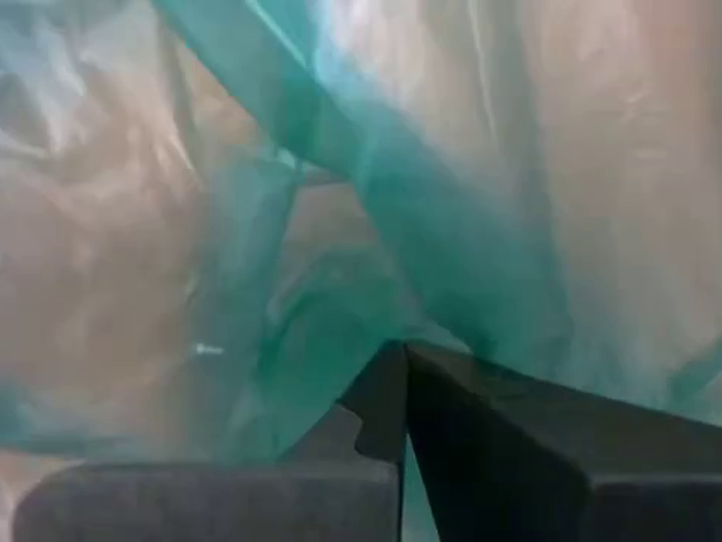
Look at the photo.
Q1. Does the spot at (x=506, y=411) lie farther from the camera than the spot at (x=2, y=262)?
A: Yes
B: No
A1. B: No

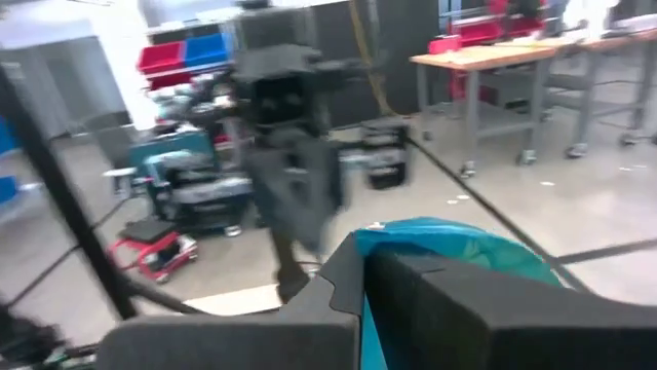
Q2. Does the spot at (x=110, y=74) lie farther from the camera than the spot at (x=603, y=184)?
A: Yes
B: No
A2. A: Yes

